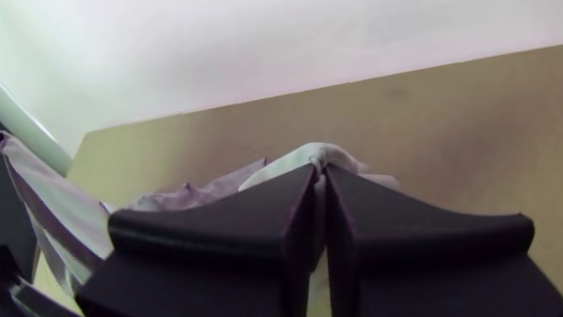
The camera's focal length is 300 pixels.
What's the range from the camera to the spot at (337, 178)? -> The camera is 8.6 centimetres from the spot at (337, 178).
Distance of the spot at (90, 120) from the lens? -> Depth: 76.9 centimetres.
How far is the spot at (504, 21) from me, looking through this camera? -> 32.0 centimetres.
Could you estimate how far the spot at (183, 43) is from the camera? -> It's 46.9 centimetres away.
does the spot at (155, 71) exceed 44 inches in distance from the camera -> No
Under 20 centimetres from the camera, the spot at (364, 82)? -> No
